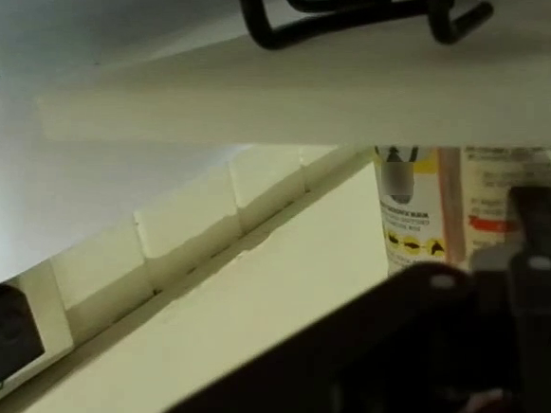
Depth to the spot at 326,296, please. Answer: around 54.4cm
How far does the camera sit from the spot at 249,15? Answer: around 19.8cm
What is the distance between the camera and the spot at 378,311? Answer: around 11.1cm
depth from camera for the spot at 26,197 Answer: around 26.8cm
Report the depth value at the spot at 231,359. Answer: around 45.7cm
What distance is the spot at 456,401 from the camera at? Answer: around 12.1cm
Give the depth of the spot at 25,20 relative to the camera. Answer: around 24.9cm
